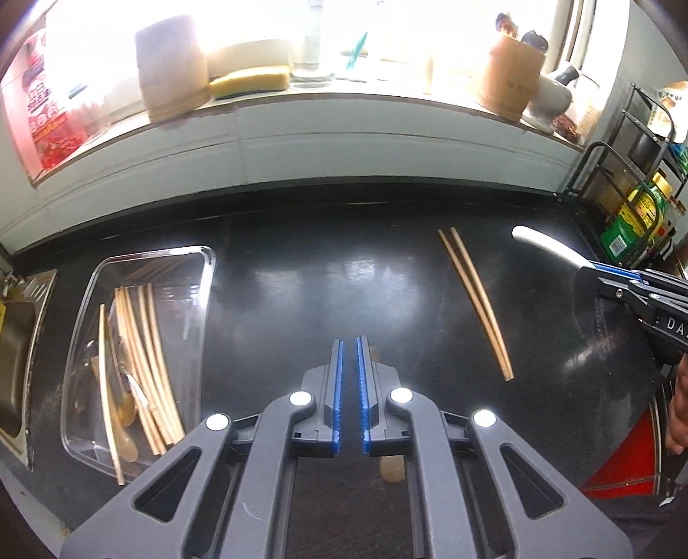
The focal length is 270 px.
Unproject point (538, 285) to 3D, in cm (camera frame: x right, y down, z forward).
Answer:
(31.0, 0.9, 34.2)

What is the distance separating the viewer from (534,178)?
0.41 meters

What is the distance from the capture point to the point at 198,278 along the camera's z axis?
30.2cm

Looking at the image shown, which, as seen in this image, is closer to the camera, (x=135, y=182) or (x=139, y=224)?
(x=135, y=182)

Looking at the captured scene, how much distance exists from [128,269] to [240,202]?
0.20m

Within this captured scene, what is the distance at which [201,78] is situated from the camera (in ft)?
0.74

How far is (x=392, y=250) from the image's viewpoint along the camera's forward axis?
356 mm

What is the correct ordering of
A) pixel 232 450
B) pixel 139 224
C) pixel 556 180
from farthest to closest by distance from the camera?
pixel 556 180
pixel 139 224
pixel 232 450

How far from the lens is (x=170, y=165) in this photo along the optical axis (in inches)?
11.76

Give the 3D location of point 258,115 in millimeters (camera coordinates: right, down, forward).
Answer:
(-108, -206, 278)

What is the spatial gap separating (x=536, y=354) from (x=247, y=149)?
476 mm

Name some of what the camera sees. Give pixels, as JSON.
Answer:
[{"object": "steel sink", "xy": [15, 345]}]

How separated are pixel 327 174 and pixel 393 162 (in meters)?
0.10

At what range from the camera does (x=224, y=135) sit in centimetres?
28.9

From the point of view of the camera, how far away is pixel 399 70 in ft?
1.01

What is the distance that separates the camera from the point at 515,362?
270 millimetres

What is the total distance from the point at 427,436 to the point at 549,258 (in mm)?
483

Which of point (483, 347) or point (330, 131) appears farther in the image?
point (330, 131)
